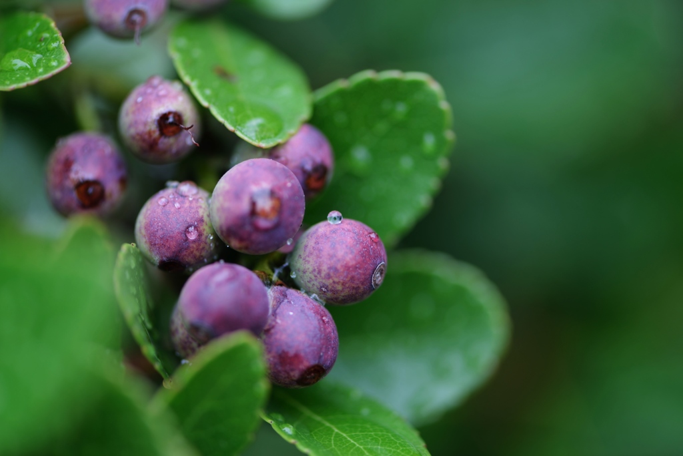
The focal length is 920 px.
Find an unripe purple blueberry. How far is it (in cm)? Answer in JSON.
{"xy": [299, 339], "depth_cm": 7.4}
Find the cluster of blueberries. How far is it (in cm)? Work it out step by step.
Location: (238, 223)
Edge pixels: (75, 133), (337, 336)
Apparent span = √((337 - 75)² + (336 - 133)²) = 331 px
True span ≈ 2.8 cm
Distance = focal length · true span / apparent span = 920 · 2.8 / 331 = 7.8 cm
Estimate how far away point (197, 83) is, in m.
0.084
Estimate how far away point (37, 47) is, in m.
0.080
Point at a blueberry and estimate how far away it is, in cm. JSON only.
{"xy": [218, 306], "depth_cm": 7.0}
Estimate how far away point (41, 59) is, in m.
0.079
